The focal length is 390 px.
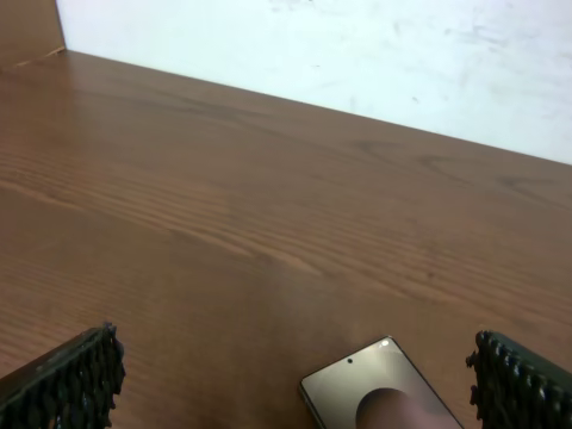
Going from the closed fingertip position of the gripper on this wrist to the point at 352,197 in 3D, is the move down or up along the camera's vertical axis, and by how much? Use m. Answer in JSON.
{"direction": "up", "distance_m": 0.053}

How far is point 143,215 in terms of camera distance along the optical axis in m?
0.37

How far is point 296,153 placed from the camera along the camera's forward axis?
1.606ft

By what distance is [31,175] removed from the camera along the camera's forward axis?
1.292 ft

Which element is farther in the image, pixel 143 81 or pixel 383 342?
pixel 143 81

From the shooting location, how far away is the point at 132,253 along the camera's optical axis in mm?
328

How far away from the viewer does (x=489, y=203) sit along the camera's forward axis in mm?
449

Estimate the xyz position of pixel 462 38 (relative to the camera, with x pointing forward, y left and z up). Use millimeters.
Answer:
(507, -239, 237)

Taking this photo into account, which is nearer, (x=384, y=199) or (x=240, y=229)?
(x=240, y=229)

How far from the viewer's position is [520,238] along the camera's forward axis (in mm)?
400

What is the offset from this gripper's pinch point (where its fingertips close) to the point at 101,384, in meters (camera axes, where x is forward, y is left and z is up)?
(-0.002, 0.047, -0.006)

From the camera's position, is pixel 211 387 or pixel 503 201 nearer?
pixel 211 387

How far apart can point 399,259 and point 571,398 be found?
29.8cm

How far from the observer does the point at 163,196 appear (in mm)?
392

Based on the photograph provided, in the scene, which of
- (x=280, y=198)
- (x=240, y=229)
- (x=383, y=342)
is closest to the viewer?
(x=383, y=342)

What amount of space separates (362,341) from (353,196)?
186mm

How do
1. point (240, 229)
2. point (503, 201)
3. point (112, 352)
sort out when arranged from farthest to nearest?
point (503, 201)
point (240, 229)
point (112, 352)

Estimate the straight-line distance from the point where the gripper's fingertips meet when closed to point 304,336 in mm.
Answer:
193

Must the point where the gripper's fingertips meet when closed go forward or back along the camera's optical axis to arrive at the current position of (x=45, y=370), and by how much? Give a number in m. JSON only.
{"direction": "back", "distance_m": 0.021}

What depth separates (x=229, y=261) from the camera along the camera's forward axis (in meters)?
0.33

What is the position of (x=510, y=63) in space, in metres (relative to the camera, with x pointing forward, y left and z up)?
(0.507, -0.305, 0.205)

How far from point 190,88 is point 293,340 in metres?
0.47

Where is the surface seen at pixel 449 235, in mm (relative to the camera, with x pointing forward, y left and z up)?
(393, -170, -22)

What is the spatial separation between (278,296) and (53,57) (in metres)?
0.60

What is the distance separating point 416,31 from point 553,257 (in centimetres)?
34.0

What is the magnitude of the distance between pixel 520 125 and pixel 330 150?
0.956 ft

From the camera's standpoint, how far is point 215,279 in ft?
1.03
